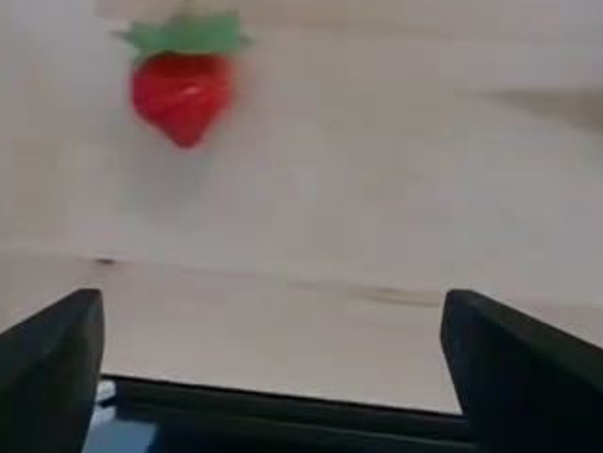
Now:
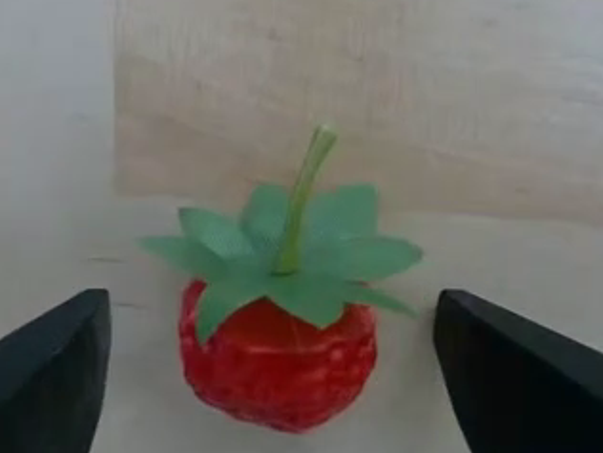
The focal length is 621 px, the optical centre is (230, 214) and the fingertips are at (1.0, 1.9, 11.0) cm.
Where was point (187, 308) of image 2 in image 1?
[130, 68]
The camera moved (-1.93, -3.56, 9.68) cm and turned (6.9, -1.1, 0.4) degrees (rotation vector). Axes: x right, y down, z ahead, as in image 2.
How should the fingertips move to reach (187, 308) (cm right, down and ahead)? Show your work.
Same point in image 1: (130, 68)
Lens distortion: small
With the camera's turn undone = (130, 68) rotated by (-6.9, 1.1, -0.4) degrees = (143, 146)
Parallax in y = 146 - 308 = -162 px
Pixels from centre = 146 - 214 = -68 px
Depth = (focal length * move down - pixels from centre * move ahead) / parallax = (621 * (-3.56) - (-68) * 9.68) / (-162) = (-2210.76 - (-658.24)) / (-162) = -1552.52 / (-162) = 9.6 cm
Right of the camera = (x - centre x) * depth / focal length = (187 - 230) * 9.6 / 621 = -0.7 cm
Down from the camera = (y - centre y) * depth / focal length = (308 - 214) * 9.6 / 621 = 1.5 cm
From the fingertips = (right, down, depth) - fingertips = (-0.7, 1.5, 9.6) - (1.0, 1.9, 11.0) = (-1.7, -0.4, -1.4) cm
Between the fingers? yes
